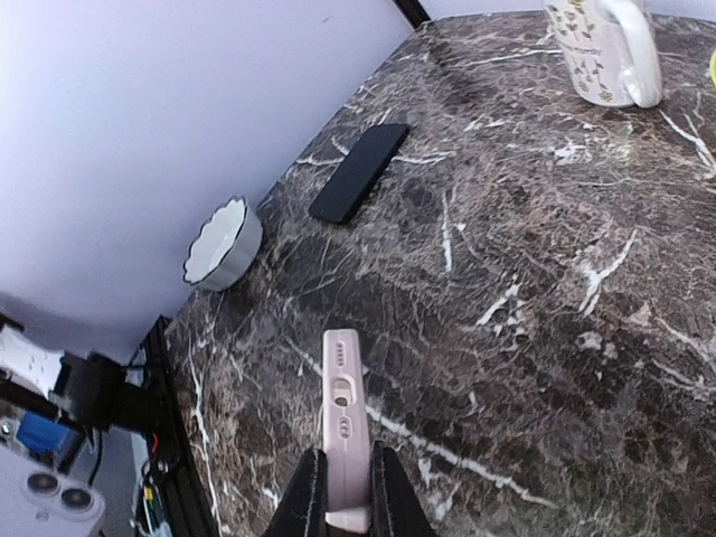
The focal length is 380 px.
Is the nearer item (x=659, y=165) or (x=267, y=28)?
(x=659, y=165)

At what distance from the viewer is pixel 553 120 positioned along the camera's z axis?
0.292m

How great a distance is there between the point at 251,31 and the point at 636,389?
2.083 feet

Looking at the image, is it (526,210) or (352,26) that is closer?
(526,210)

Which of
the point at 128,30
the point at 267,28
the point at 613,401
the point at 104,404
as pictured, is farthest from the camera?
the point at 267,28

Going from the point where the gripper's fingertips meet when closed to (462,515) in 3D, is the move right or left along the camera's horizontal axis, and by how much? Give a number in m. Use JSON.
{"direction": "right", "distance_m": 0.068}

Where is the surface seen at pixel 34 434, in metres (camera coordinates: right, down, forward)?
(-0.762, 0.402, 0.654)

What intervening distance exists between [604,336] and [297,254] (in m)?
0.328

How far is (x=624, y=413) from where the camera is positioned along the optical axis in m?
0.161

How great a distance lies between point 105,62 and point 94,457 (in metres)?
0.661

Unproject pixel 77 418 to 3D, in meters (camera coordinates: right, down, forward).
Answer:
(-0.303, 0.168, 0.334)

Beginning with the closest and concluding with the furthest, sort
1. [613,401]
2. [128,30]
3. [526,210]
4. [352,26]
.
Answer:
[613,401] < [526,210] < [128,30] < [352,26]

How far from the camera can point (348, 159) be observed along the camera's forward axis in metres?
0.454

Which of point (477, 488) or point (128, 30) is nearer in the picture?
point (477, 488)

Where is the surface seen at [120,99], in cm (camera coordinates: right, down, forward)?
(-33.1, -24.7, 45.3)

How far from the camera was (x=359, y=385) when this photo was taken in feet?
0.350

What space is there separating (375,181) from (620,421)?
1.068ft

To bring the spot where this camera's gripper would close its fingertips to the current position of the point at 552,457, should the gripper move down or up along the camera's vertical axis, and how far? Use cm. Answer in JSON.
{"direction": "down", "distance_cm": 5.3}

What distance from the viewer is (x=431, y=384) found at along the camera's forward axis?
0.251 metres

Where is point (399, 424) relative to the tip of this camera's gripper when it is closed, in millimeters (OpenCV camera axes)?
(36, 55, 155)

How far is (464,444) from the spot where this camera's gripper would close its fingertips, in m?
0.150

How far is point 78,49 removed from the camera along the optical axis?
39.0 centimetres

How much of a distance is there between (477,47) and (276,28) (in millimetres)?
312

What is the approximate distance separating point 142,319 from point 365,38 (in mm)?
629

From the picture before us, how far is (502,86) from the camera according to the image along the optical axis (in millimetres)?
357

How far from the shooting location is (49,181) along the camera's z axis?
44.0 cm

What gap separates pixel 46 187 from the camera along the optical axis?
0.440 metres
